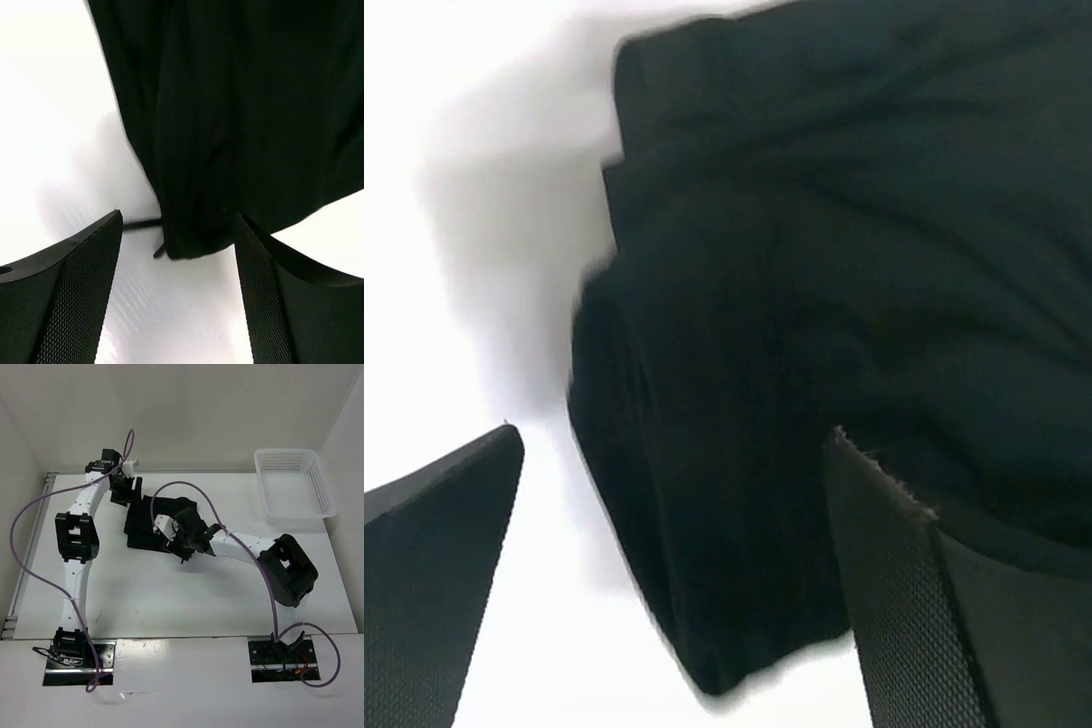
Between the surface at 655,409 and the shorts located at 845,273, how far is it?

Estimated: 8.1 cm.

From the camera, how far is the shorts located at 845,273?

Estimated at 21.0 cm.

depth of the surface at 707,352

Maybe 19.1 cm.

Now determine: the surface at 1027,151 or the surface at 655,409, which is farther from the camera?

The surface at 1027,151, it's more distant.

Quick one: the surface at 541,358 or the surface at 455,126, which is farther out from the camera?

Probably the surface at 541,358.

